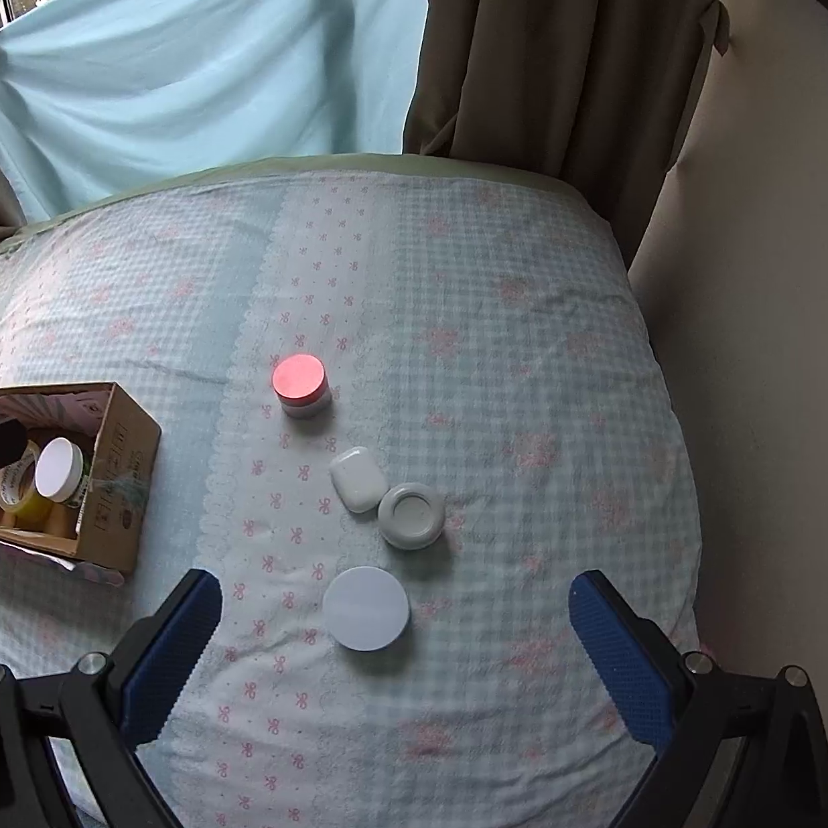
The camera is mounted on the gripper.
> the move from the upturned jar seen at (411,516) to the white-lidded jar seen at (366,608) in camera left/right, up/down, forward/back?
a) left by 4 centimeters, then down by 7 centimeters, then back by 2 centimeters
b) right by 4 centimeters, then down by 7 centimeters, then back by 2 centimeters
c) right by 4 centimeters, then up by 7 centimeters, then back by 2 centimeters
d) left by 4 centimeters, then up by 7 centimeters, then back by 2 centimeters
a)
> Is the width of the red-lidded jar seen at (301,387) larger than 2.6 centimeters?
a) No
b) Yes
b)
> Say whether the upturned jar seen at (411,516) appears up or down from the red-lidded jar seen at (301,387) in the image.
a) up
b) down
b)
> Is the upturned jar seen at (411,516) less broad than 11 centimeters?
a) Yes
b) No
a)
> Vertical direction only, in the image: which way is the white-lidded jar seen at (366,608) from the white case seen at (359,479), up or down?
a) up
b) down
b)
